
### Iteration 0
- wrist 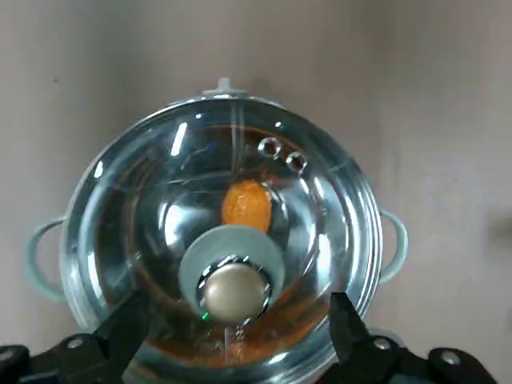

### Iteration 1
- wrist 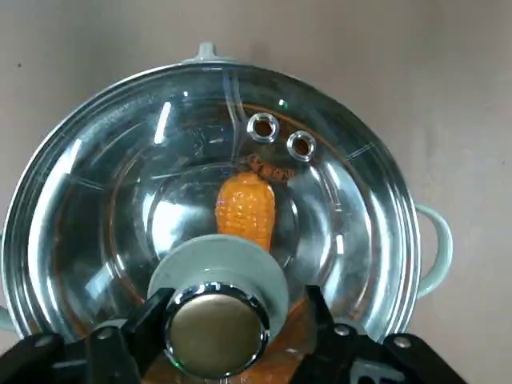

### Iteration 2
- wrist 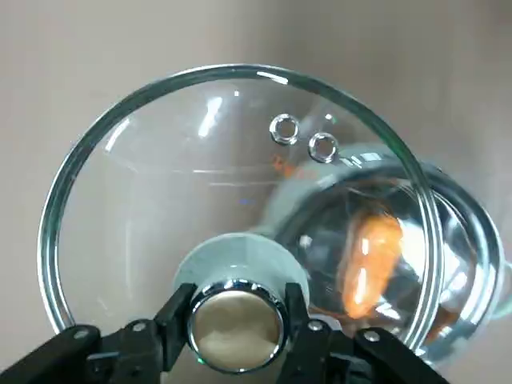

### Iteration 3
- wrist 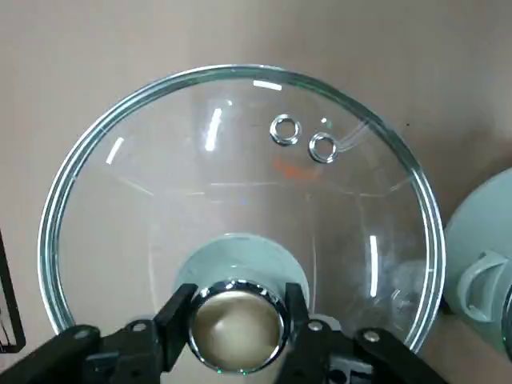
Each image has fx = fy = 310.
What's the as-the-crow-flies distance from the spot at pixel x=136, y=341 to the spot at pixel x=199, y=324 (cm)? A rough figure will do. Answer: 3 centimetres
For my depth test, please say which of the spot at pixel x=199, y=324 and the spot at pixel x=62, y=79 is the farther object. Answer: the spot at pixel x=62, y=79
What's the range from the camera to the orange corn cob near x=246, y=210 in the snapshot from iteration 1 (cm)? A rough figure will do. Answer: 24 centimetres
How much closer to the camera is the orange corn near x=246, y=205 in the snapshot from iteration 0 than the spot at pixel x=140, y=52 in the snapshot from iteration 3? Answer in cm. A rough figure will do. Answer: 8 centimetres
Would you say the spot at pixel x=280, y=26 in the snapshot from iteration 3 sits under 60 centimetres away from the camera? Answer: yes
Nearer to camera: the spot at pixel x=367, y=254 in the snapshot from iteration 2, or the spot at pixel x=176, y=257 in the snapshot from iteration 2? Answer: the spot at pixel x=367, y=254 in the snapshot from iteration 2
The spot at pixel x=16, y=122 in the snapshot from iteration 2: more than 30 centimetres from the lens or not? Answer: yes
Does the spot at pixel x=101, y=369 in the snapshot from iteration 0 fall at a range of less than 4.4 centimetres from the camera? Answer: no
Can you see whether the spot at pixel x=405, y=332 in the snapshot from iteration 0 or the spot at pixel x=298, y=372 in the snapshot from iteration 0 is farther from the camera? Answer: the spot at pixel x=405, y=332 in the snapshot from iteration 0
